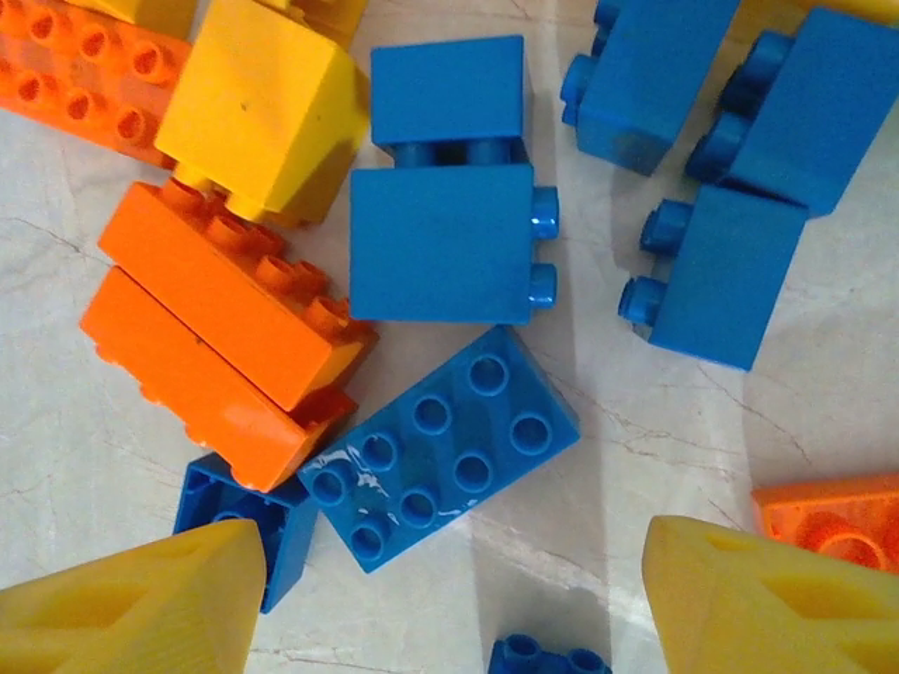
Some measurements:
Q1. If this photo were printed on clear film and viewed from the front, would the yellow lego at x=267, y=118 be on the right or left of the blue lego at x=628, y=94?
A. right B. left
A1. B

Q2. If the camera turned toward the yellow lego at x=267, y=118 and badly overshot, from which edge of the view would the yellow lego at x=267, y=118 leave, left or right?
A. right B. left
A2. A

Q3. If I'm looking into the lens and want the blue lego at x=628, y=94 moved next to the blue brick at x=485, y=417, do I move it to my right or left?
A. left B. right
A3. B

